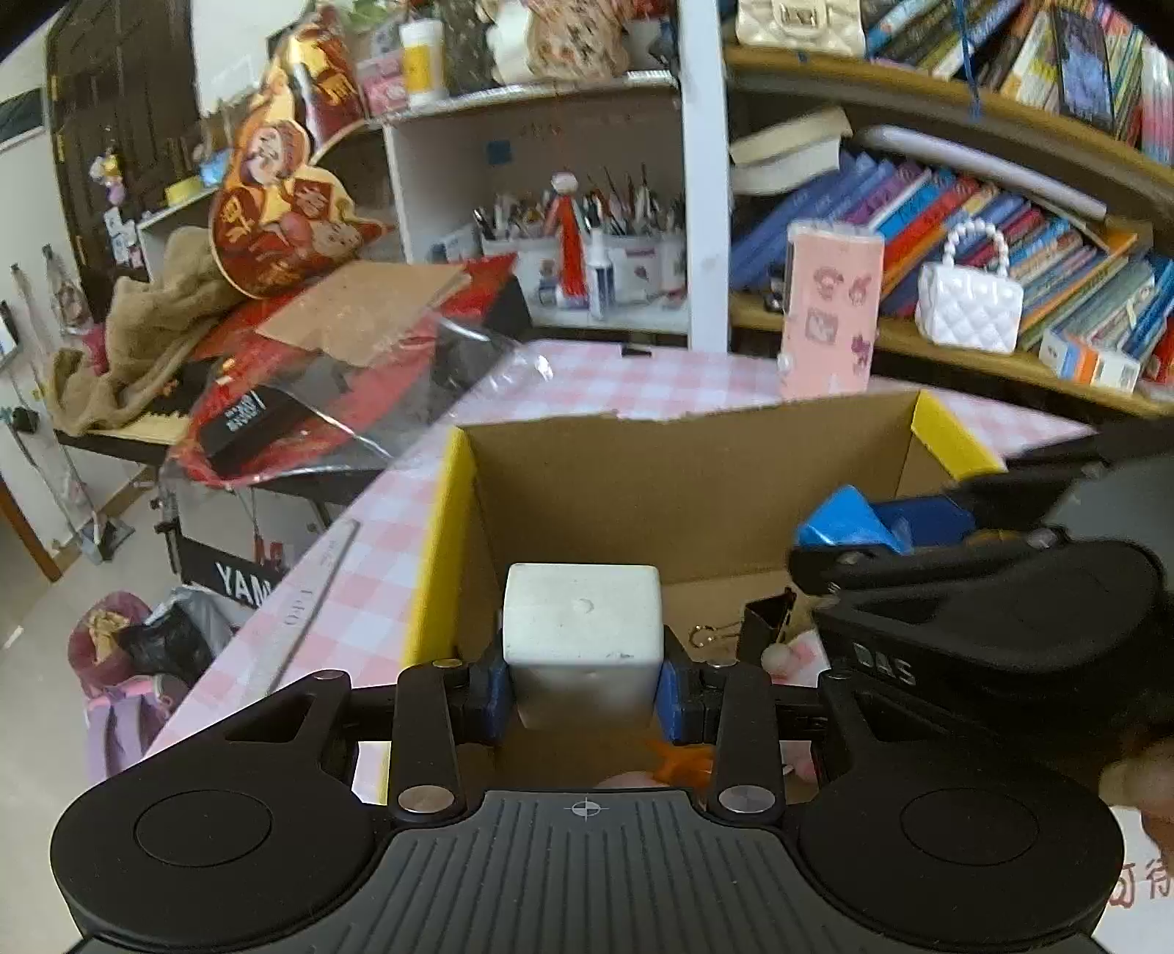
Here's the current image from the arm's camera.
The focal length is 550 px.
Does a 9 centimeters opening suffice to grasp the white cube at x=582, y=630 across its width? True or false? true
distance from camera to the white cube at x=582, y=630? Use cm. 12.3 centimeters
